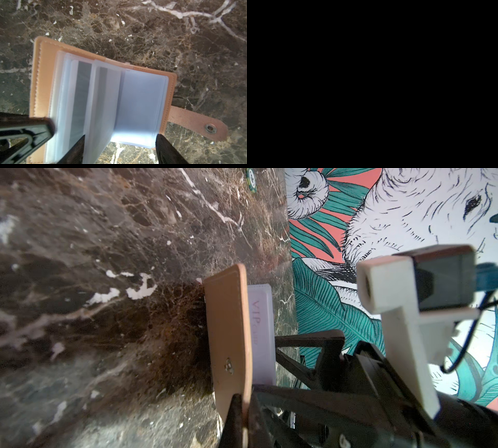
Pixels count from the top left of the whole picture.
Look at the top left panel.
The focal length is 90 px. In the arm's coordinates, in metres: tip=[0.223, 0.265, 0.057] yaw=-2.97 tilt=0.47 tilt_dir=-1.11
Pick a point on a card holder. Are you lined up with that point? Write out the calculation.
Card holder: at (47, 64)
Where the gripper would land: (124, 124)
Offset right in the image ≈ -0.067 m
Offset up in the image ≈ 0.069 m
Image right, in the arm's axes = (cos(yaw), sin(yaw)) = (cos(-2.97), sin(-2.97)) = (-0.985, -0.171)
Image up, in the arm's axes = (-sin(yaw), cos(yaw)) = (0.171, -0.985)
Move = offset right * image right + offset up * image up = -0.067 * (-0.985, -0.171) + 0.069 * (0.171, -0.985) = (0.078, -0.057) m
Goal = tip + move = (0.223, 0.265) + (0.078, -0.057) = (0.301, 0.208) m
Distance to move = sqrt(0.078^2 + (-0.057)^2) = 0.097 m
Lined up (within 0.02 m)? 0.097 >= 0.02, so no
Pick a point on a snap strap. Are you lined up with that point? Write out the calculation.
Snap strap: at (199, 123)
Where the gripper would land: (124, 124)
Offset right in the image ≈ 0.101 m
Offset up in the image ≈ 0.002 m
Image right, in the arm's axes = (cos(yaw), sin(yaw)) = (cos(-2.97), sin(-2.97)) = (-0.985, -0.171)
Image up, in the arm's axes = (-sin(yaw), cos(yaw)) = (0.171, -0.985)
Move = offset right * image right + offset up * image up = 0.101 * (-0.985, -0.171) + 0.002 * (0.171, -0.985) = (-0.099, -0.019) m
Goal = tip + move = (0.223, 0.265) + (-0.099, -0.019) = (0.124, 0.246) m
Distance to move = sqrt((-0.099)^2 + (-0.019)^2) = 0.101 m
Lined up (within 0.02 m)? 0.101 >= 0.02, so no
